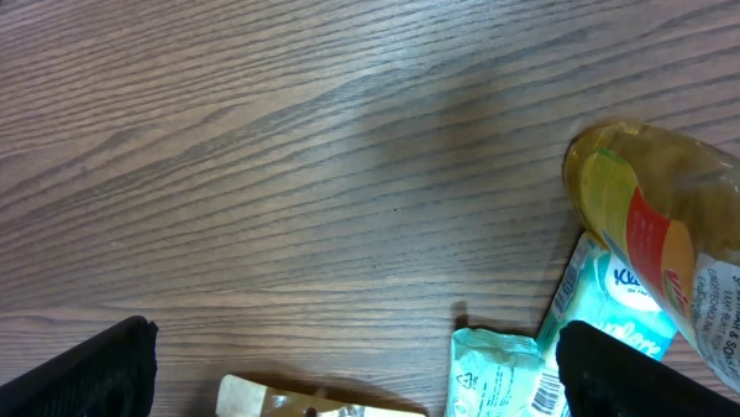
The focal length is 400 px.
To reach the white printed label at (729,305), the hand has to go right.
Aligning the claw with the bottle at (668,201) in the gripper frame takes 8.6 cm right and 2.2 cm up.
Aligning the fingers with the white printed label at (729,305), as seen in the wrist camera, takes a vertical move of 1.2 cm up.
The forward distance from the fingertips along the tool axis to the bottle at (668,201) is 3.1 cm.
